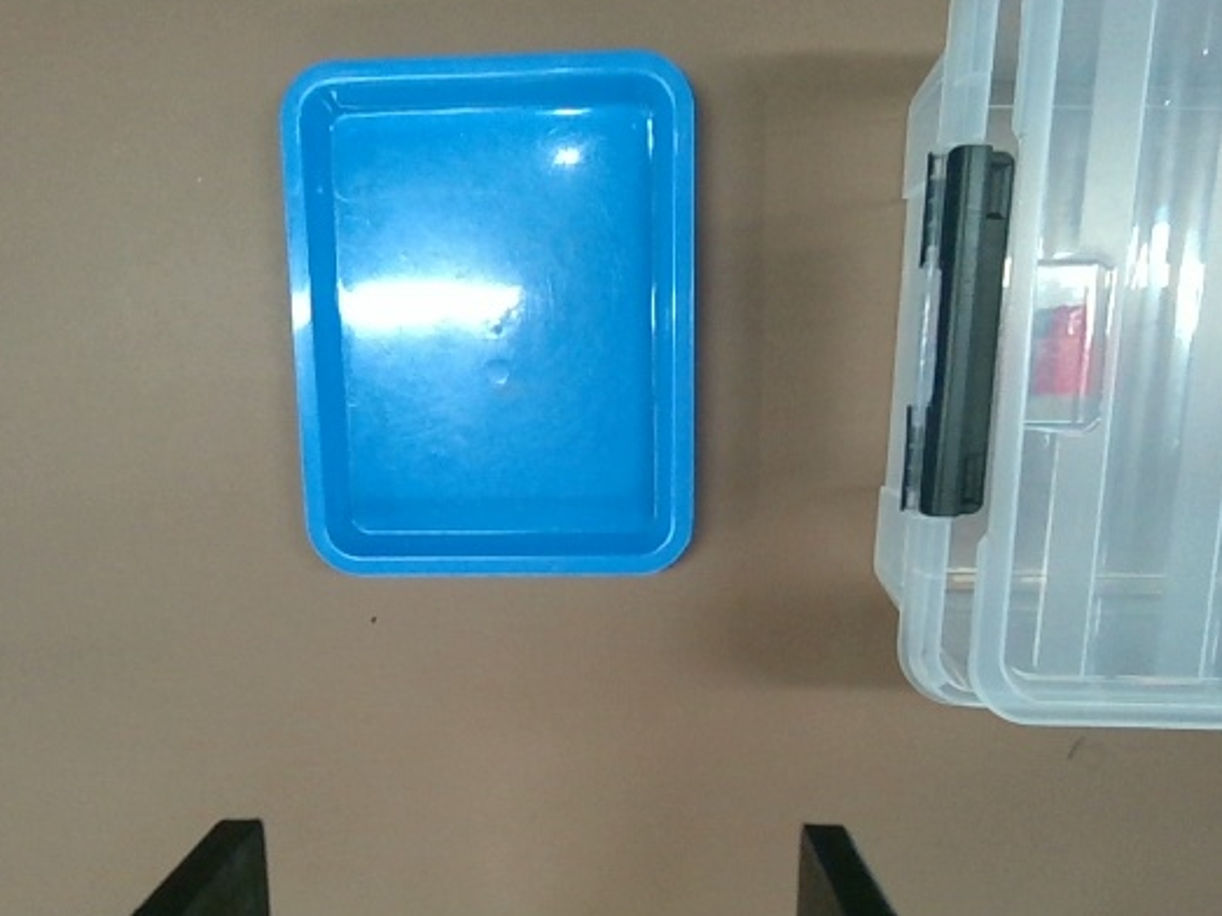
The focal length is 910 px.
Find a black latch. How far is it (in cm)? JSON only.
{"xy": [968, 204], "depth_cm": 43.2}
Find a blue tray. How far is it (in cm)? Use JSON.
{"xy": [491, 220], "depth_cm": 60.3}
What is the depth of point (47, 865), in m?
0.701
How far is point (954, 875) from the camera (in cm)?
67.3
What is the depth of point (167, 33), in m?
0.588
